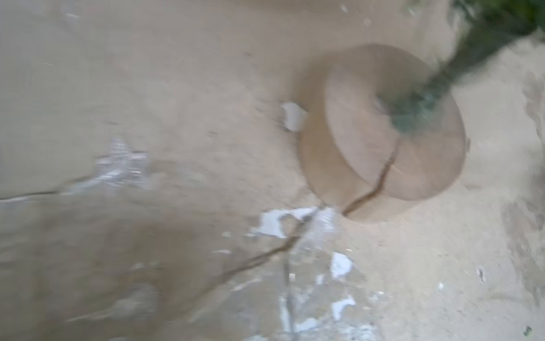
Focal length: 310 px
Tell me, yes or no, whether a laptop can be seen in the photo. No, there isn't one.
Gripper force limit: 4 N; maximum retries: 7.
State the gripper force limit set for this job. 4 N
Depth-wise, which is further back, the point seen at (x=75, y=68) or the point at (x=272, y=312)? I think the point seen at (x=75, y=68).
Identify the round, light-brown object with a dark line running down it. It looks like a cylindrical wooden block or base with a crack in it.
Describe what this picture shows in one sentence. A blurry view of a round, light-brown block with a dark crack and a green, plant-like object at its top, on a worn tan surface with pale, torn-looking patches.
